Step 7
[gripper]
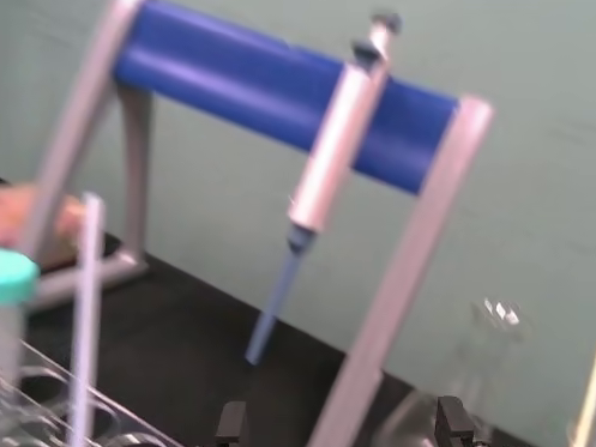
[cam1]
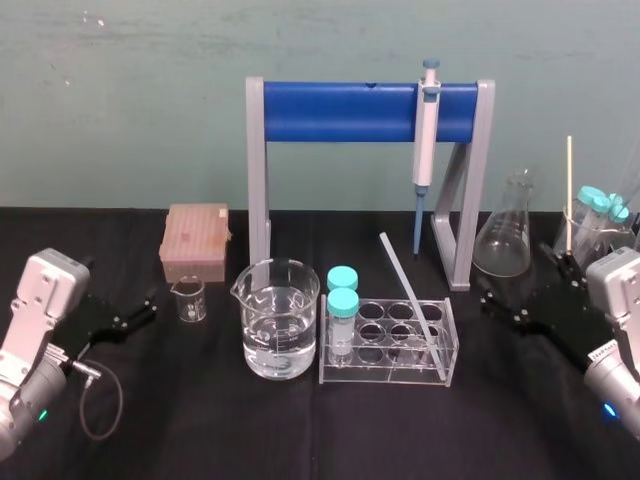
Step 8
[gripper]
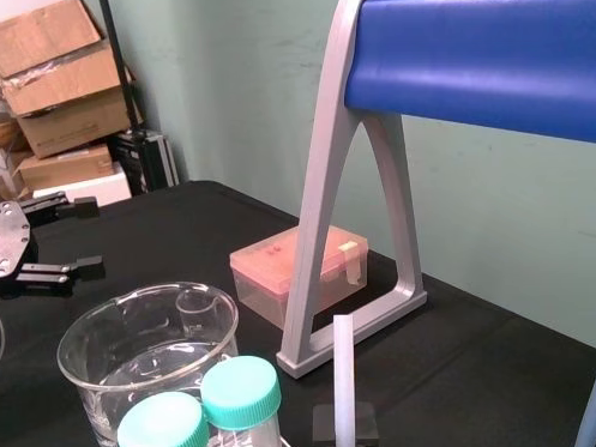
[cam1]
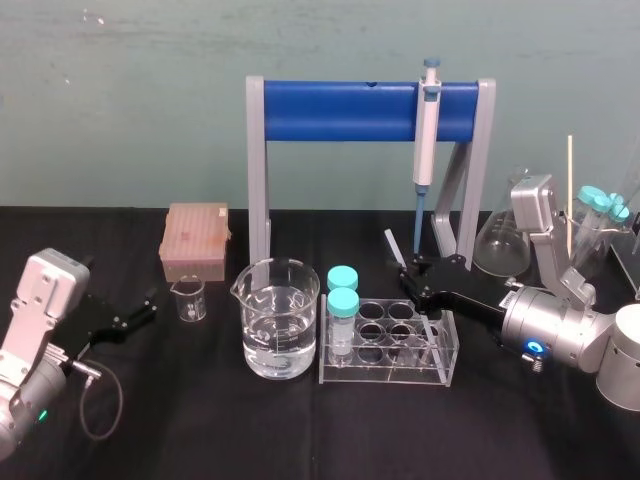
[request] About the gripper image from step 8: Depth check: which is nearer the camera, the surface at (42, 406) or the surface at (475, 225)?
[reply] the surface at (42, 406)
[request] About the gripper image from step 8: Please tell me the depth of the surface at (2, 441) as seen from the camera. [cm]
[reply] 34.5 cm
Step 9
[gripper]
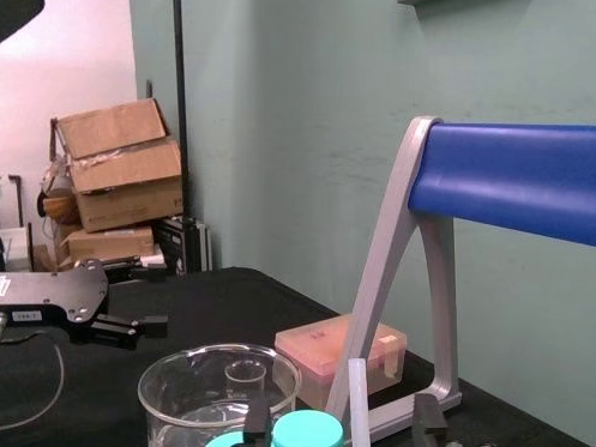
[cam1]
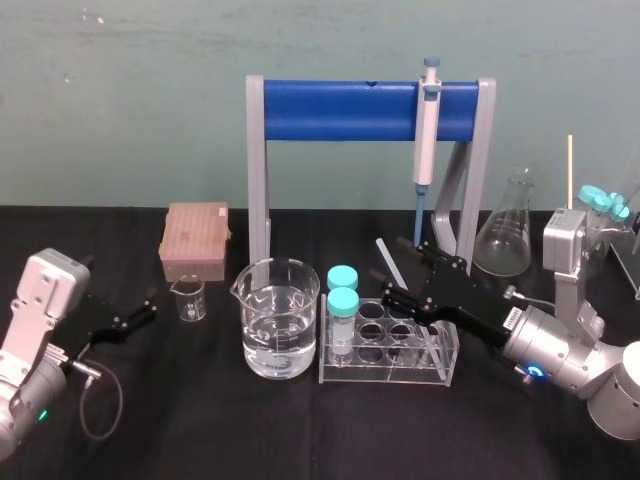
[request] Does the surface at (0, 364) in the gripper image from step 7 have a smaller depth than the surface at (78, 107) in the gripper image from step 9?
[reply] yes
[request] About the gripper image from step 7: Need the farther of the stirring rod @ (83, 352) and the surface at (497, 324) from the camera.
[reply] the surface at (497, 324)
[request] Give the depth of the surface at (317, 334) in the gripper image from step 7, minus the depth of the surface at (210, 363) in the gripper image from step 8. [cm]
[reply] 57.1 cm
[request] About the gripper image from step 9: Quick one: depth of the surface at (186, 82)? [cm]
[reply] 189.3 cm
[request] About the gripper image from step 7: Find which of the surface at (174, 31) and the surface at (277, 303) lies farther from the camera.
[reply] the surface at (174, 31)
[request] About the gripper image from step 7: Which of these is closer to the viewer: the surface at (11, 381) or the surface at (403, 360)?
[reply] the surface at (11, 381)
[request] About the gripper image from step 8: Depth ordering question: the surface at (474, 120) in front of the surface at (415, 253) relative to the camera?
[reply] yes
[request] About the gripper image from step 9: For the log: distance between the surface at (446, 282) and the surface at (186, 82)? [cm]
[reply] 169.9 cm
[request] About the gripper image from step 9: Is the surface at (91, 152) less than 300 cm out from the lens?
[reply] yes
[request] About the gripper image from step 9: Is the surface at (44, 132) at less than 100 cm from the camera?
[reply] no
